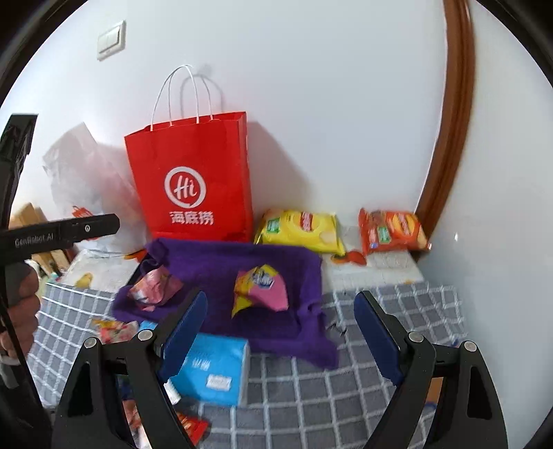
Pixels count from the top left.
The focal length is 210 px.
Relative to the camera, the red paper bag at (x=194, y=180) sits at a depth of 34.5 centimeters.
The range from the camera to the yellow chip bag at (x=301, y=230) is 44.9 centimeters.
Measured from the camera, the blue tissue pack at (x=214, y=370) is 19.7 centimeters away.
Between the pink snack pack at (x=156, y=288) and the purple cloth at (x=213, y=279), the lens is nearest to the pink snack pack.
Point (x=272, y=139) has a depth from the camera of 41.0 centimeters.
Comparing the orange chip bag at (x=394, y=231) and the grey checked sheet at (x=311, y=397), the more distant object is the orange chip bag.
